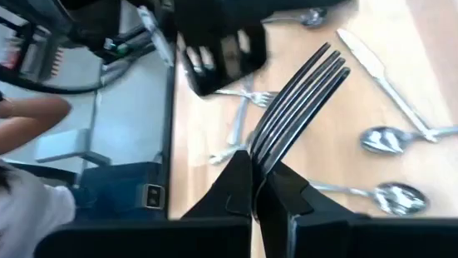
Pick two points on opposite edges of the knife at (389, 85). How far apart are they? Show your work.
Real span ≈ 22.8 cm
Edges: (341, 28), (436, 140)
Span in pixels = √((436 - 341)² + (140 - 28)²) = 147 px
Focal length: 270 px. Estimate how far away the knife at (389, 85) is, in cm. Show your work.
Distance from the camera = focal length × real span / span in pixels = 270 × 22.8 / 147 = 41.9 cm
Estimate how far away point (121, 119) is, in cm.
225.1
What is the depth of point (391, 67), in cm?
40.0
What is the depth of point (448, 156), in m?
0.328
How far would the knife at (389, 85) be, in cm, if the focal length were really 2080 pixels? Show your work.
Distance from the camera = focal length × real span / span in pixels = 2080 × 22.8 / 147 = 322.6 cm
